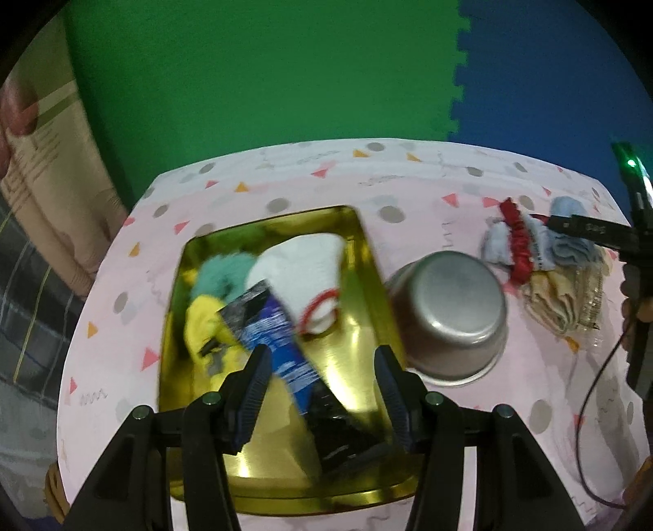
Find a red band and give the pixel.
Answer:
[307,316]

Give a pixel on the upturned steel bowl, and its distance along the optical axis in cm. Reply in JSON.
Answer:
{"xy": [449, 315], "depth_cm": 16.5}

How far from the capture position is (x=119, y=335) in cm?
22.7

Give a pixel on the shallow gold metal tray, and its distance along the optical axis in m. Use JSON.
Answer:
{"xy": [369, 262], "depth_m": 0.196}

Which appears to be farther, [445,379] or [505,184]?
[505,184]

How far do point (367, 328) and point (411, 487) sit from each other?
0.14 m

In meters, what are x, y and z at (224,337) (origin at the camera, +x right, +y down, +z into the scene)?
(-0.075, 0.042, 0.179)

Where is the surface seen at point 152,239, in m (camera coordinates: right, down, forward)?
(-0.256, -0.063, 0.312)

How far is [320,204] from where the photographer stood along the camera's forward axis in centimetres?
30.3

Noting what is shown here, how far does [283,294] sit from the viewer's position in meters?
0.20

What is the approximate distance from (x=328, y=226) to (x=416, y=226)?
0.11 meters

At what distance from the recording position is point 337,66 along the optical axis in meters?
0.30

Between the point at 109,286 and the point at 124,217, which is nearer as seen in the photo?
the point at 109,286

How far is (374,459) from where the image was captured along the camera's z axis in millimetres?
137

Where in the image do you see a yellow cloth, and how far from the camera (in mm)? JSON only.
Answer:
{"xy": [202, 323], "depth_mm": 188}

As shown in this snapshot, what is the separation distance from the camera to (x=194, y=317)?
0.629 ft

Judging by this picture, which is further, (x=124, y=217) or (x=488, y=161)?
(x=124, y=217)

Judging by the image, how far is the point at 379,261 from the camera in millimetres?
247

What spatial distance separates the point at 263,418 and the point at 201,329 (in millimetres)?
88

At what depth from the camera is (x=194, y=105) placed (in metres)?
0.34

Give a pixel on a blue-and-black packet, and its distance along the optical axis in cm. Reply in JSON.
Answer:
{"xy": [282, 347], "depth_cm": 16.7}

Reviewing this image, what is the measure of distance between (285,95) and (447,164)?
0.30 m
